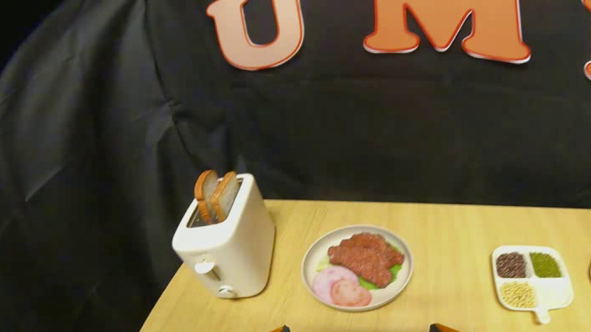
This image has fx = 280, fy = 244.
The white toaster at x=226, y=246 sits 38.8 centimetres from the camera.
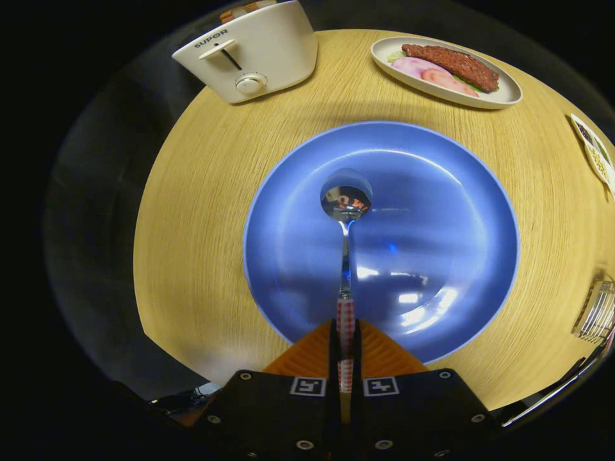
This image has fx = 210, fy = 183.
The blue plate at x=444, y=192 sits 13.8 centimetres from the camera.
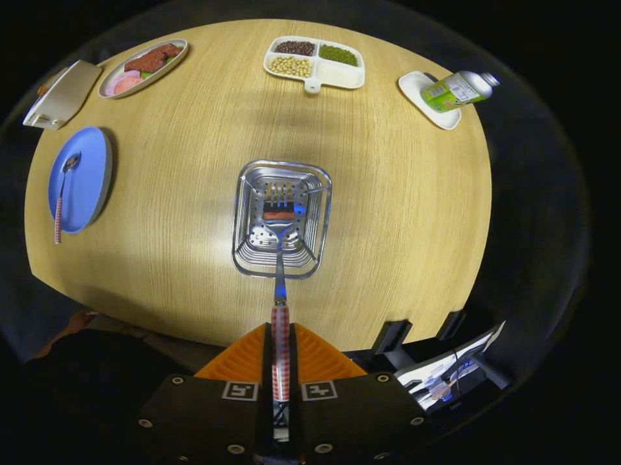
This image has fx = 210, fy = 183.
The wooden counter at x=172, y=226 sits 23.6 centimetres from the camera.
